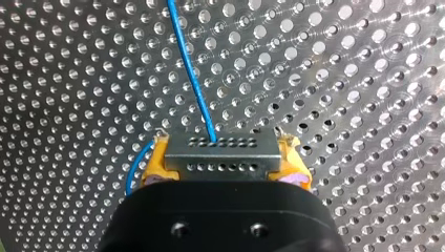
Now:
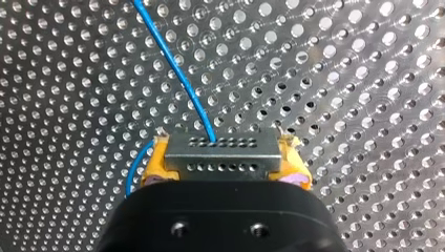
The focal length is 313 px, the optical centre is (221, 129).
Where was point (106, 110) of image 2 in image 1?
[109, 100]
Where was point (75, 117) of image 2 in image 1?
[76, 106]
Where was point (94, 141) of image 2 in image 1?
[96, 132]
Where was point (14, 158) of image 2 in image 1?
[10, 149]
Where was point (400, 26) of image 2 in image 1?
out of view
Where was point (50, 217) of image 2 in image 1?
[45, 211]
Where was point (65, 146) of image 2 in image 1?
[65, 137]
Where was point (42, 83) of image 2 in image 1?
[44, 70]
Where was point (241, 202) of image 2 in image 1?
on the gripper
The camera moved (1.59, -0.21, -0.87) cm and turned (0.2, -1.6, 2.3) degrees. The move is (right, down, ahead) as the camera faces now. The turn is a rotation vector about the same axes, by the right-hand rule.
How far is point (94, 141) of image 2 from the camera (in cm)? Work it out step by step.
Same point in image 1: (96, 132)
Lens distortion: small
Corrected for the turn = (96, 132) rotated by (-0.2, 1.6, -2.3) degrees = (106, 138)
Disparity in x = 106 - 94 = 12 px
Pixels from centre = 106 - 221 = -115 px
Depth = (focal length * move right - pixels from centre * move ahead) / disparity = (313 * 1.59 - (-115) * (-0.87)) / 12 = (497.67 - 100.05) / 12 = 397.62 / 12 = 33.1 cm
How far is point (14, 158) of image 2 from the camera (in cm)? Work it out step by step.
Same point in image 1: (10, 149)
Lens distortion: small
Corrected for the turn = (10, 149) rotated by (-0.2, 1.6, -2.3) degrees = (23, 158)
Disparity in x = 23 - 14 = 9 px, too small to triangulate
Estimated depth ~ 37.7 cm
